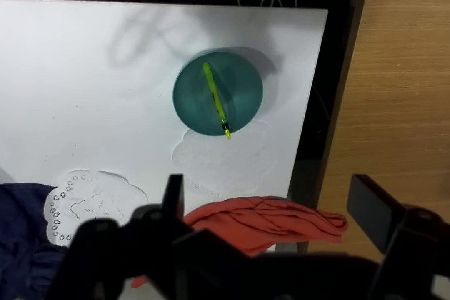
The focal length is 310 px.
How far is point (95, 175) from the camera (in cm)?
70.8
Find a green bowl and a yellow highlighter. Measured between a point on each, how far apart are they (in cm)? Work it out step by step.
Green bowl: pixel (236, 74), depth ~ 61.8 cm
Yellow highlighter: pixel (206, 65), depth ~ 59.9 cm
Gap in the image plane ~ 6.1 cm
Depth gap = 61.8 - 59.9 = 1.9 cm
Distance = sqrt(gap in the image plane**2 + depth gap**2) = sqrt(6.1**2 + 1.9**2) = 6.4 cm
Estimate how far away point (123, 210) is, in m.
0.768
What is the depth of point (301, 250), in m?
0.956
